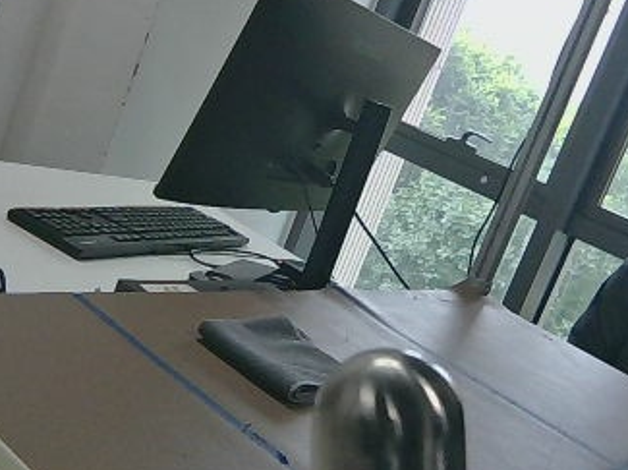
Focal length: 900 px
Query: Measure how much further back the spot at (621, 436) is relative to the spot at (341, 376). Measure in centimetres. Return JSON.
Result: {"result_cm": 89.0}
Query: Measure how much further back the spot at (286, 165) is relative to the spot at (230, 60). Measure in centimetres. Return JSON.
Result: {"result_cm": 22.5}
Query: Measure how much further back the spot at (26, 24) is relative to the spot at (207, 463). Measure in centimetres. Return JSON.
Result: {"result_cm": 198.2}
Query: Where along the depth axis is the spot at (111, 380), counting from the camera in centimetres? Return JSON.
Result: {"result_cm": 66.9}
